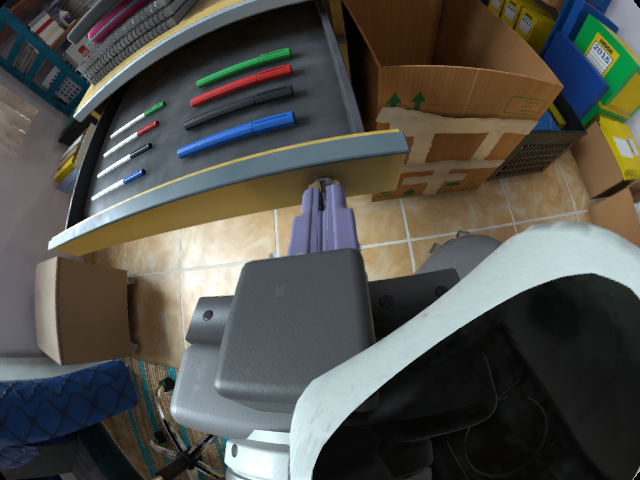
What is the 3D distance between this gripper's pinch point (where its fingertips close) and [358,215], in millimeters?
598

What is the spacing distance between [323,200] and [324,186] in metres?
0.017

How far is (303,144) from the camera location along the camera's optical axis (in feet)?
0.459

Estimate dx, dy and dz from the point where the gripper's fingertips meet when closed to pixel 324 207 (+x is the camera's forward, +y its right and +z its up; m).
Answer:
(-0.012, -0.002, -0.004)

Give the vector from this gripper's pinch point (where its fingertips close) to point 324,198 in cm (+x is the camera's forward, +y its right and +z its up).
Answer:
(-1.1, -0.2, 0.2)

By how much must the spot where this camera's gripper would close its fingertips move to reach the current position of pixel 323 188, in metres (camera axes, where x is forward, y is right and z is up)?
(0.001, -0.002, 0.011)

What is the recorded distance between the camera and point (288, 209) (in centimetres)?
78.6

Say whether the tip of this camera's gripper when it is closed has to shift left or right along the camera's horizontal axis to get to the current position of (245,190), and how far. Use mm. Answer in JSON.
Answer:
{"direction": "left", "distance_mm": 56}

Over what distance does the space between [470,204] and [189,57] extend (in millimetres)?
859

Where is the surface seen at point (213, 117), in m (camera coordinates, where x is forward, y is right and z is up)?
(0.215, -0.114, 0.132)

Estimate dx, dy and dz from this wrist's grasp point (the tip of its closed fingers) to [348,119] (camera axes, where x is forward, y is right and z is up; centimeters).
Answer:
(3.2, 2.0, 8.1)

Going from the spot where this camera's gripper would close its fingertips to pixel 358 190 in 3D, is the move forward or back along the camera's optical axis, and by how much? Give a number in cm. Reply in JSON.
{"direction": "forward", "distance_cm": 2.2}

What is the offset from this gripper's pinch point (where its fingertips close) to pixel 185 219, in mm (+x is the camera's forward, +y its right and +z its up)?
(35, -126, -5)

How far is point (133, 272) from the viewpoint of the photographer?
0.862 m

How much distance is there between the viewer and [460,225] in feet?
2.214

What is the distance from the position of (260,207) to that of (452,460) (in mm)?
195

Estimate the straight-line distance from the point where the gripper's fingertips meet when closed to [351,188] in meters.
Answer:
0.030

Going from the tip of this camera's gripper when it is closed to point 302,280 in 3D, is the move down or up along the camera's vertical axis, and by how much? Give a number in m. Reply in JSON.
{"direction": "down", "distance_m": 0.033}

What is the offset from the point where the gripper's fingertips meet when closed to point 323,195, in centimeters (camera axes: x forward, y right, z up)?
(-1.0, -0.2, 0.4)

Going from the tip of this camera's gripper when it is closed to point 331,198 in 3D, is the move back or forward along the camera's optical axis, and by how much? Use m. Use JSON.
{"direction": "back", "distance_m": 0.022}
